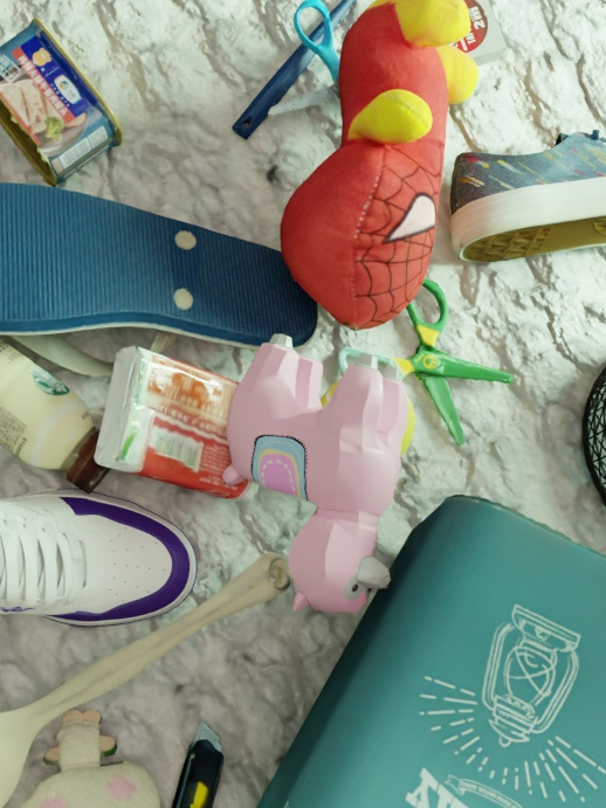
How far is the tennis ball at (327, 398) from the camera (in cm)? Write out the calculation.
Edge pixels: (330, 385), (412, 440)
Real size across the view ≈ 6.6 cm
Size in pixels = √((412 − 330)² + (440 − 385)²) = 99 px
Focal length ≈ 1070 px
Distance = focal length × real size / size in pixels = 1070 × 6.6 / 99 = 71.3 cm
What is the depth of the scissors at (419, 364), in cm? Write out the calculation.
Edge pixels: (424, 280), (509, 382)
Real size across the view ≈ 9.3 cm
Size in pixels = √((509 − 424)² + (382 − 280)²) = 133 px
Distance = focal length × real size / size in pixels = 1070 × 9.3 / 133 = 74.8 cm
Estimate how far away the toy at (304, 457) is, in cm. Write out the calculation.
Edge pixels: (364, 355), (332, 612)
Real size across the view ≈ 15.7 cm
Size in pixels = √((364 − 332)² + (612 − 355)²) = 259 px
Distance = focal length × real size / size in pixels = 1070 × 15.7 / 259 = 64.9 cm
